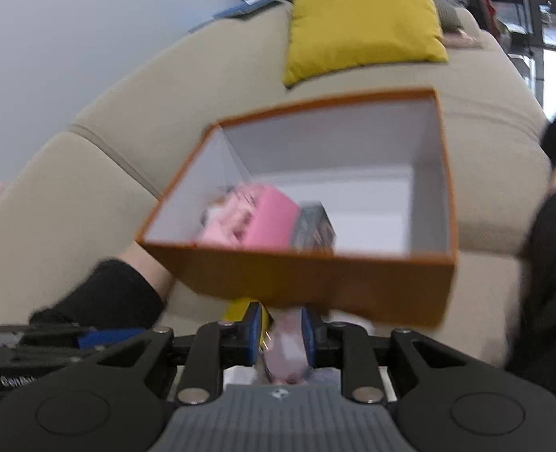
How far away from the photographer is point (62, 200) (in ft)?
1.22

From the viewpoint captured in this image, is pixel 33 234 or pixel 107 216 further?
pixel 107 216

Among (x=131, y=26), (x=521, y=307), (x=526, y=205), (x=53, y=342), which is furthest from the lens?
(x=131, y=26)

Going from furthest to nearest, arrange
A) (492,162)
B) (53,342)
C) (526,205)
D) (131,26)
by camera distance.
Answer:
(131,26) > (492,162) > (526,205) > (53,342)

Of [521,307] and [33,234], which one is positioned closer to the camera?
[521,307]

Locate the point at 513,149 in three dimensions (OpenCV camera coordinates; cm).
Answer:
(32.7, -11.2, 30.9)

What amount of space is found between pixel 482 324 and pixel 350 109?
26.0 cm

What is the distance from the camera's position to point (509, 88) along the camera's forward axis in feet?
1.32

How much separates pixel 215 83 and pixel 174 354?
2.074ft

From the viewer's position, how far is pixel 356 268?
0.18 meters

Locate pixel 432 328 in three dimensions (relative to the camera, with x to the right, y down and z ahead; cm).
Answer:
(13.2, 8.6, 21.9)

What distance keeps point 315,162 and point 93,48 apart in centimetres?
65.1

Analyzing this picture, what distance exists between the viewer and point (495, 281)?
0.749 ft

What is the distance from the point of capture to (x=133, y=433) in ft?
0.14

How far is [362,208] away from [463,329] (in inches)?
6.96

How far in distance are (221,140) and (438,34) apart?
1.895 feet

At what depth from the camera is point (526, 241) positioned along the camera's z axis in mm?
240

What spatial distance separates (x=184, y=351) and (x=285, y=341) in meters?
0.18

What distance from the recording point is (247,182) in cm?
45.2

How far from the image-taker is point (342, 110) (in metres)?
0.32

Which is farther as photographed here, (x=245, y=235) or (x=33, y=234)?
(x=33, y=234)

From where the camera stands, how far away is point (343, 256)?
0.567ft

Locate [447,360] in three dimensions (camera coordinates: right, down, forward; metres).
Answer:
(0.046, 0.036, 0.065)
